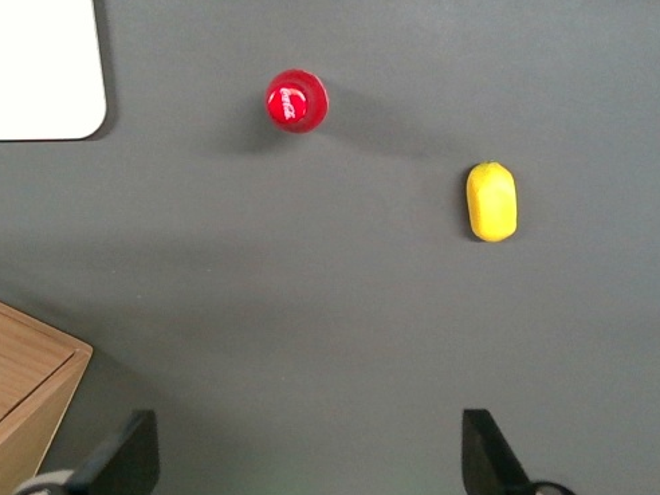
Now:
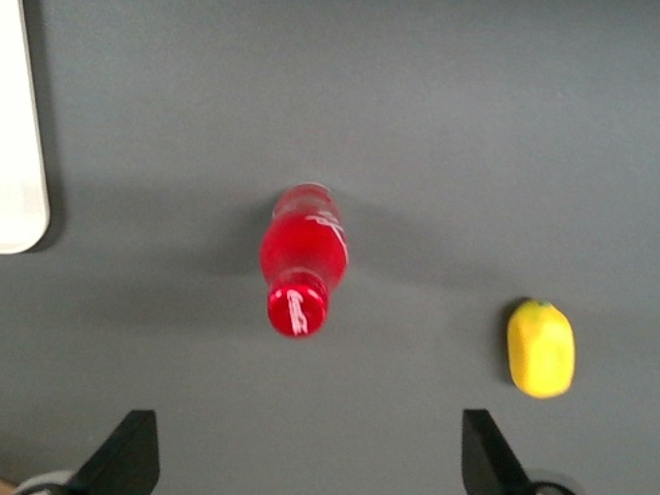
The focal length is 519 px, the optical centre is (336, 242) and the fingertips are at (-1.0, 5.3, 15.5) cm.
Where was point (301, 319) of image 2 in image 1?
[290, 109]
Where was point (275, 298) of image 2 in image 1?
[272, 96]
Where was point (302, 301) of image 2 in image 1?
[291, 94]
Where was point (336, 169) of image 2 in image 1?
[323, 62]
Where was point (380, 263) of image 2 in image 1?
[361, 140]
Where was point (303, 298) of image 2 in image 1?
[292, 93]
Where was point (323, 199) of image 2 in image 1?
[314, 84]
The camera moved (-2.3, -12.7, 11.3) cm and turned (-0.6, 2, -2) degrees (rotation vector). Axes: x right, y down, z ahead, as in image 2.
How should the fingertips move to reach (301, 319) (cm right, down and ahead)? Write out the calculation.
Same point in image 1: (290, 109)
Lens distortion: small
Corrected for the turn = (290, 109) rotated by (0.6, -2, 2) degrees = (276, 101)
Parallax in y = 101 − 319 = -218 px
Pixels from centre = 101 − 242 = -141 px
Depth = (focal length × move down − pixels from centre × move ahead) / parallax = (519 × (-12.7) − (-141) × 11.3) / (-218) = (-6591.3 − (-1593.3)) / (-218) = -4998 / (-218) = 22.9 cm
Right of the camera = (x − centre x) × depth / focal length = (301 − 336) × 22.9 / 519 = -1.5 cm
Down from the camera = (y − centre y) × depth / focal length = (319 − 242) × 22.9 / 519 = 3.4 cm
Offset = (right, down, depth) − fingertips = (-1.5, 3.4, 22.9) − (-1.0, 5.3, 15.5) = (-0.5, -1.9, 7.4) cm
Between the fingers? no
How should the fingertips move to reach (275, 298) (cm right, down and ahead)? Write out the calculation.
Same point in image 1: (272, 96)
Lens distortion: small
Corrected for the turn = (272, 96) rotated by (0.6, -2, 2) degrees = (259, 87)
Parallax in y = 87 − 298 = -211 px
Pixels from centre = 87 − 242 = -155 px
Depth = (focal length × move down − pixels from centre × move ahead) / parallax = (519 × (-12.7) − (-155) × 11.3) / (-211) = (-6591.3 − (-1751.5)) / (-211) = -4839.8 / (-211) = 22.9 cm
Right of the camera = (x − centre x) × depth / focal length = (275 − 336) × 22.9 / 519 = -2.7 cm
Down from the camera = (y − centre y) × depth / focal length = (298 − 242) × 22.9 / 519 = 2.5 cm
Offset = (right, down, depth) − fingertips = (-2.7, 2.5, 22.9) − (-1.0, 5.3, 15.5) = (-1.7, -2.8, 7.4) cm
Between the fingers? no
